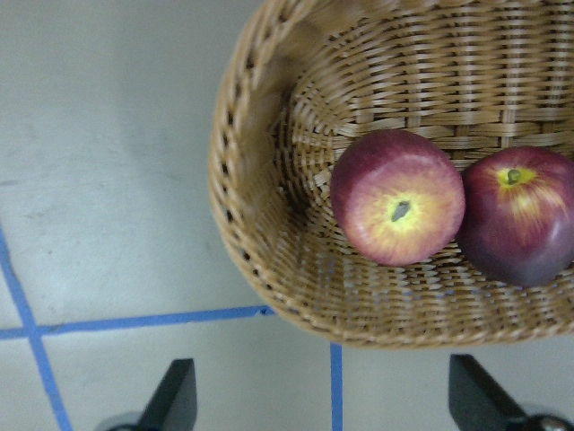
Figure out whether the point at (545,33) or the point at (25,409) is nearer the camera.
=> the point at (545,33)
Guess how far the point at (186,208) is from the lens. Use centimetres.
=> 29.3 centimeters
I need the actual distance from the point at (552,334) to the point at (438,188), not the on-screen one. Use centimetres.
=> 15.1 centimeters
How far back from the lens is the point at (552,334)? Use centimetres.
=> 28.4 centimeters
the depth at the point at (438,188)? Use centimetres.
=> 22.5 centimeters
